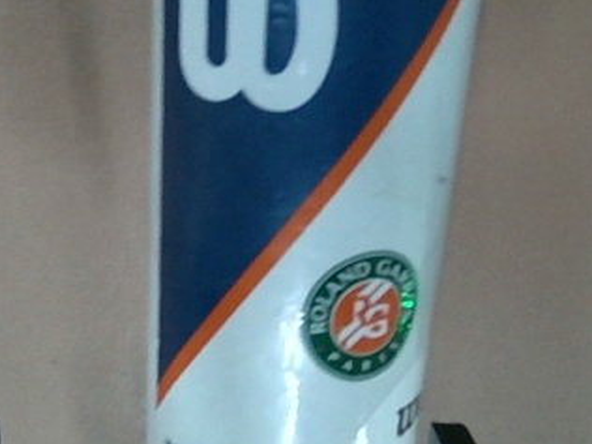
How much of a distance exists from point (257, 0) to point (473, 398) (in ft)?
0.553

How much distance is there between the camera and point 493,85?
0.214 m

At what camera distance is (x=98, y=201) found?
0.219 metres

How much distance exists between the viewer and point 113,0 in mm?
199

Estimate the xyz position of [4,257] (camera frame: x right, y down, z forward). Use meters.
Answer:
(-0.091, 0.011, 0.224)

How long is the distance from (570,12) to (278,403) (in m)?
0.138

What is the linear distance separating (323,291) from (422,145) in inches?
1.41

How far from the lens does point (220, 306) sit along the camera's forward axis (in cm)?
15.5

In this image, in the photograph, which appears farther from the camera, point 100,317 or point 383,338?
point 100,317

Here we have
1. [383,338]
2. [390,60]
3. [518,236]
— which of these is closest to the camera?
[390,60]

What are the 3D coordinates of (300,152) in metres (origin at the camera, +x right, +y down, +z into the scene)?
(0.001, -0.014, 0.140)

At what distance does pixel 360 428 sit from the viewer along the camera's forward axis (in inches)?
6.55

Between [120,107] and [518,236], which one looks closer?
[120,107]

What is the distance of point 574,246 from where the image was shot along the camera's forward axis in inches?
9.18

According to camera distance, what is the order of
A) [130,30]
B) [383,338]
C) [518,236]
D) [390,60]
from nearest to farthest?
1. [390,60]
2. [383,338]
3. [130,30]
4. [518,236]

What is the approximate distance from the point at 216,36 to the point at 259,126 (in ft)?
0.063

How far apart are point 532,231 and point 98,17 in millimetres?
146

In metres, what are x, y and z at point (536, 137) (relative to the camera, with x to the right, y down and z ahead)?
(0.072, -0.026, 0.220)

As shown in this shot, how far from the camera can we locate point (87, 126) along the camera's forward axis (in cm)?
21.1

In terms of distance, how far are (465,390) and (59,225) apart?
14.4 cm

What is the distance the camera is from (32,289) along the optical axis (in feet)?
0.748

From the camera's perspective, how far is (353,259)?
0.149 metres

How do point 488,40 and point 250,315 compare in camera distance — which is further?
point 488,40
